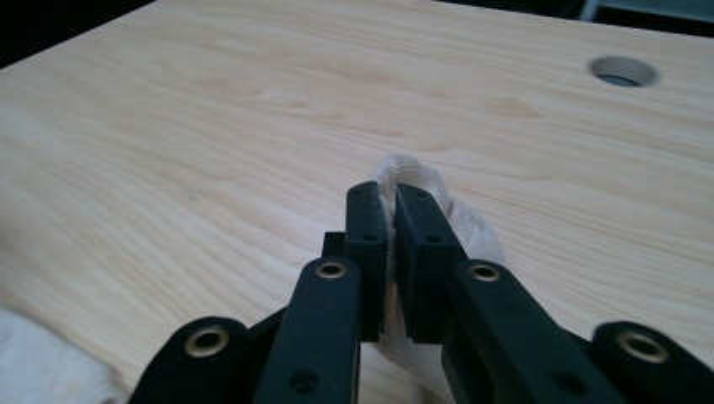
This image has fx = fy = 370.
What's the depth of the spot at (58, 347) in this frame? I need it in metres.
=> In this image, the depth of the spot at (58, 347) is roughly 0.172 m.
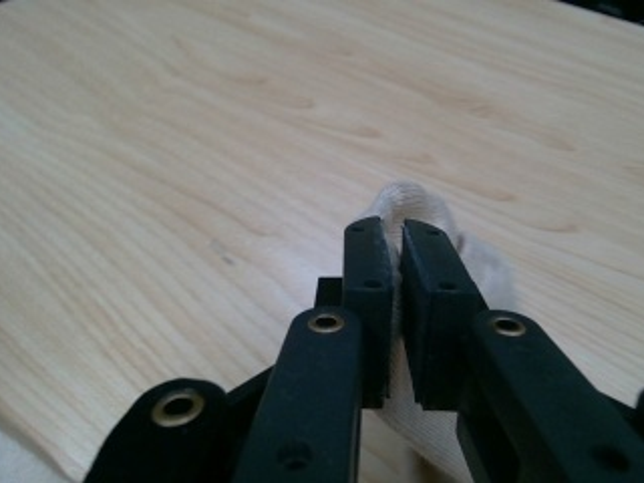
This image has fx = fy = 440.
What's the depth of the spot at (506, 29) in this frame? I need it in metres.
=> In this image, the depth of the spot at (506, 29) is roughly 0.329 m.
